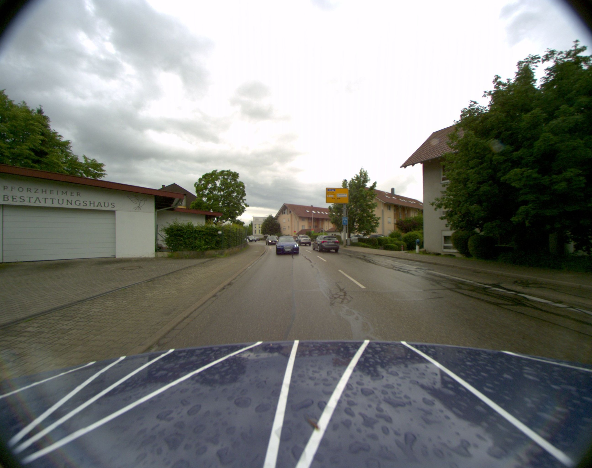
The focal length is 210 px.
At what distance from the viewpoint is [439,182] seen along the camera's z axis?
16.9m

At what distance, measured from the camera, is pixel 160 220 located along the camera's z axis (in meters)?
16.8

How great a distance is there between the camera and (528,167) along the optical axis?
25.4ft

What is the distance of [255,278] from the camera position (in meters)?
8.08

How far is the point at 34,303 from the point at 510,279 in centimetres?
1436

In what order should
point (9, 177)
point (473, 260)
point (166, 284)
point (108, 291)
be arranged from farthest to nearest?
point (473, 260)
point (9, 177)
point (166, 284)
point (108, 291)

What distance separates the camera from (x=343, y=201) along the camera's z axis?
80.4 feet

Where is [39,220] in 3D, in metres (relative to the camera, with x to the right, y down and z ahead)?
(-11.74, -0.73, 9.46)

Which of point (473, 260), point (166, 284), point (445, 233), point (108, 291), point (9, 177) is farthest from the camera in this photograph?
point (445, 233)

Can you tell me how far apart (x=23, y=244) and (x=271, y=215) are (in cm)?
6766

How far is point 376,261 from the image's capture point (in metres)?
12.9

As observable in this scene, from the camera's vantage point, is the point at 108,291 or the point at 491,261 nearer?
the point at 108,291

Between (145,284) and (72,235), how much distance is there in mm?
6933

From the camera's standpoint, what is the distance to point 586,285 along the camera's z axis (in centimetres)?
649

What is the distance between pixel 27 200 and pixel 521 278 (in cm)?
2026

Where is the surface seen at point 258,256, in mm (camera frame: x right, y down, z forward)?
(-2960, 1518, 16041)

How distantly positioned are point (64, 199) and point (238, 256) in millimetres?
9317

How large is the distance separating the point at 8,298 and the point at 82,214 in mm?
6771

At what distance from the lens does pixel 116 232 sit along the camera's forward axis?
10.8m

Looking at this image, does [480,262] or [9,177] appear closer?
[9,177]

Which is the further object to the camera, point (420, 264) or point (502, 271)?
point (420, 264)

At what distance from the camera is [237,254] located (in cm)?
1712

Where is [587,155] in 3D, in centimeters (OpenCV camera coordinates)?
(885, -245, 634)
